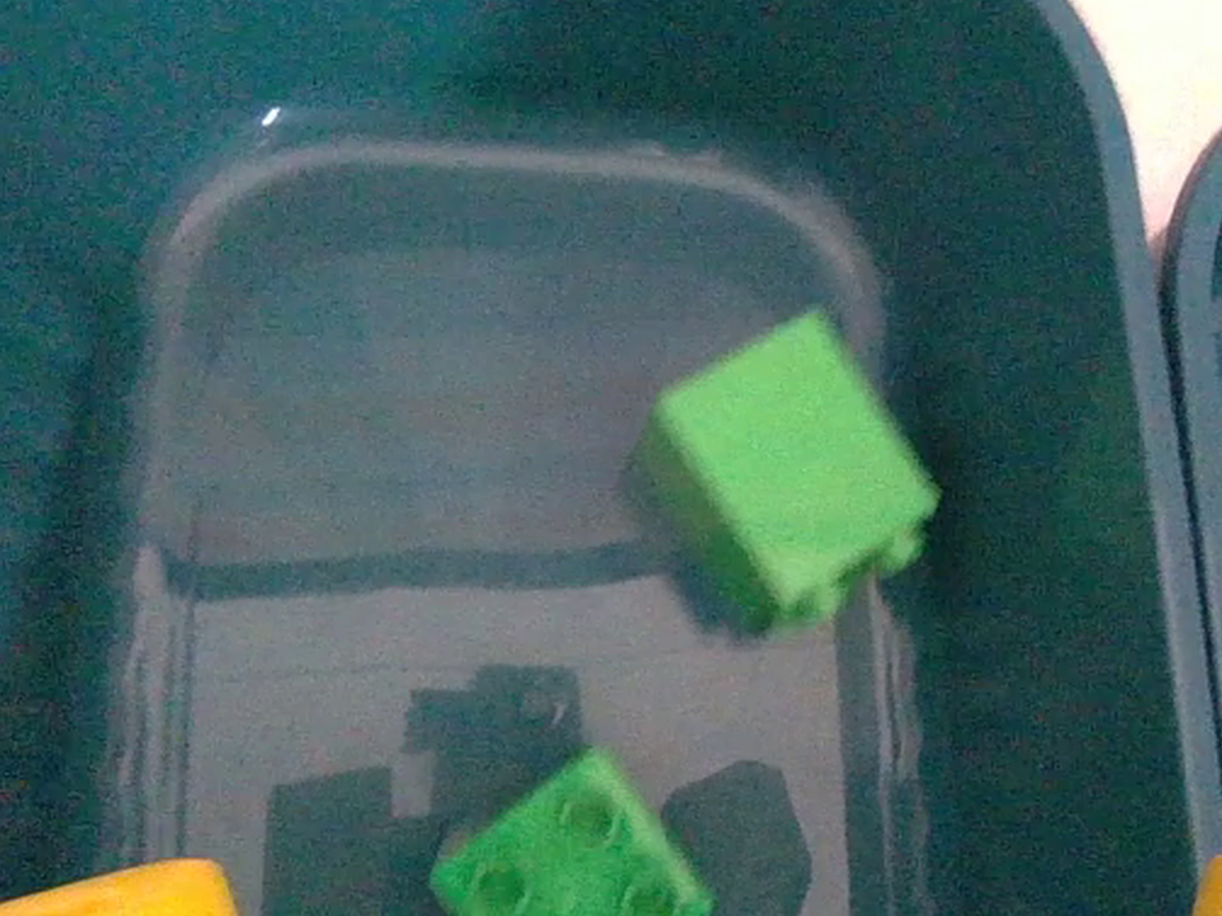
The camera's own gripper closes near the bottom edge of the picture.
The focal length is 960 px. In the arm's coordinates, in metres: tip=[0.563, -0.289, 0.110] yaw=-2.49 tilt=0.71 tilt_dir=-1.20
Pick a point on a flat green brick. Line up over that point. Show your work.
Flat green brick: at (569, 892)
Where the gripper would land: (626, 858)
Offset right in the image ≈ -0.009 m
Offset up in the image ≈ -0.005 m
Image right, in the arm's axes = (cos(yaw), sin(yaw)) = (cos(-2.49), sin(-2.49)) = (-0.795, -0.606)
Image up, in the arm's axes = (-sin(yaw), cos(yaw)) = (0.606, -0.795)
Move = offset right × image right + offset up × image up = -0.009 × (-0.795, -0.606) + (-0.005) × (0.606, -0.795) = (0.004, 0.009) m
Goal = tip + move = (0.563, -0.289) + (0.004, 0.009) = (0.567, -0.280) m
Length of the move = √(0.004² + 0.009²) = 0.010 m
Lined up to begin with (within 0.02 m)? 0.010 < 0.02, so yes
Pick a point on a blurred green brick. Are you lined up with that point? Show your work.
Blurred green brick: at (785, 467)
Where the gripper would land: (626, 858)
Offset right in the image ≈ 0.023 m
Offset up in the image ≈ 0.059 m
Image right, in the arm's axes = (cos(yaw), sin(yaw)) = (cos(-2.49), sin(-2.49)) = (-0.795, -0.606)
Image up, in the arm's axes = (-sin(yaw), cos(yaw)) = (0.606, -0.795)
Move = offset right × image right + offset up × image up = 0.023 × (-0.795, -0.606) + 0.059 × (0.606, -0.795) = (0.017, -0.061) m
Goal = tip + move = (0.563, -0.289) + (0.017, -0.061) = (0.580, -0.350) m
Length of the move = √(0.017² + (-0.061)²) = 0.063 m
Lined up (within 0.02 m)? 0.063 ≥ 0.02, so no
